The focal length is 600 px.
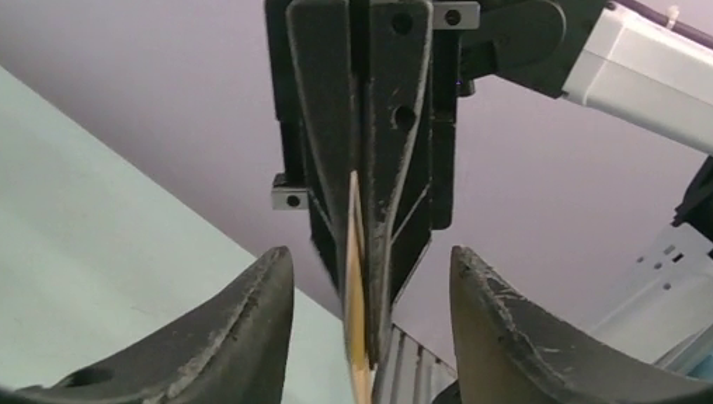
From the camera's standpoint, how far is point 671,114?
33.3 cm

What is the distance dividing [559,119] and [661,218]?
17.7cm

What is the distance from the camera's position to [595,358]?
0.08m

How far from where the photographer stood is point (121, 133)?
77.9cm

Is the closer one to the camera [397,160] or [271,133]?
[397,160]

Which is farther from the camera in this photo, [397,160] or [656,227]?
[656,227]

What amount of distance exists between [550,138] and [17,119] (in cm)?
59.5

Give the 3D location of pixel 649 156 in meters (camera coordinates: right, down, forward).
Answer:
(0.349, -0.054, 0.702)

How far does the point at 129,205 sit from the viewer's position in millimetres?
649

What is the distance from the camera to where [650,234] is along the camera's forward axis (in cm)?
73.0

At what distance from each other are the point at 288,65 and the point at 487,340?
0.528ft

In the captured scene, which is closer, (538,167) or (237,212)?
(538,167)

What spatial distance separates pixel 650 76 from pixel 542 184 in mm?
419

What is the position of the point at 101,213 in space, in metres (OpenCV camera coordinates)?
(-0.252, 0.011, 0.607)

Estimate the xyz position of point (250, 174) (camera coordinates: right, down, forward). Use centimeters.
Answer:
(-13.4, -3.5, 77.5)

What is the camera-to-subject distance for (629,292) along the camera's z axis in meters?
0.43

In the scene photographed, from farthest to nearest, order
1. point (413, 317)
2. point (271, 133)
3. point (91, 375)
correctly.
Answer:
point (413, 317) > point (271, 133) > point (91, 375)

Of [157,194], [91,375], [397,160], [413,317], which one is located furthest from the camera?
[413,317]

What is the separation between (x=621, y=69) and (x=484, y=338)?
0.27m

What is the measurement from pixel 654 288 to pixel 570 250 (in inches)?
13.32

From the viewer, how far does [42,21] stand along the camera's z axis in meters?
0.75

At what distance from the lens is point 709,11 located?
646 millimetres

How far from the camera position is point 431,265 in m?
0.79
